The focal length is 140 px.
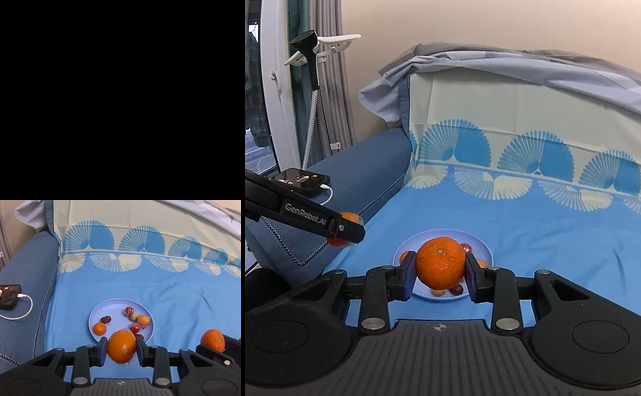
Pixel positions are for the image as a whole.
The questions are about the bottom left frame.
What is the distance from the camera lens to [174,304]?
20.29 inches

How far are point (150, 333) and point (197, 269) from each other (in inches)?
23.12

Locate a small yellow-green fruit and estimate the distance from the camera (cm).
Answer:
[134,316], 43.3 cm

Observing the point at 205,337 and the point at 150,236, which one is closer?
the point at 205,337

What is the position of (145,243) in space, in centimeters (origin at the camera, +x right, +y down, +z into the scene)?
(13.6, -30.3, 73.0)

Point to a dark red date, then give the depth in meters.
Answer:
(106, 319), 0.418 meters

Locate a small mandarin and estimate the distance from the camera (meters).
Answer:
(99,328), 0.380 meters

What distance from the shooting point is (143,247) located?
740 millimetres

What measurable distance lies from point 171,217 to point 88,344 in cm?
75.6

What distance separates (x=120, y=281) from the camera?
59.6 cm

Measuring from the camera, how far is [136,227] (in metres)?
0.672

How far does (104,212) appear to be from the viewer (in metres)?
0.601

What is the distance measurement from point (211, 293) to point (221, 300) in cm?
6.4

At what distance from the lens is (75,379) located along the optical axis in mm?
58

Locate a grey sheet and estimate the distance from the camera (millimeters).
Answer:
(182,201), 596 millimeters

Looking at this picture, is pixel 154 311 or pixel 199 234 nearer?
pixel 154 311

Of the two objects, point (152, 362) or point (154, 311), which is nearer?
point (152, 362)

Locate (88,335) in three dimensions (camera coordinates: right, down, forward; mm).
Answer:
(-94, 108, 392)

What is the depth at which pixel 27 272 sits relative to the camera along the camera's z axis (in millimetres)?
366

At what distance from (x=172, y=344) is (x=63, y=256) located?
0.627 meters

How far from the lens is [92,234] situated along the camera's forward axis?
0.647 metres

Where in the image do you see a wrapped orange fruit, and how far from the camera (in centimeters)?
(143, 320), 41.0 centimeters

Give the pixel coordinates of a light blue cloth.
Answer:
[182,301]
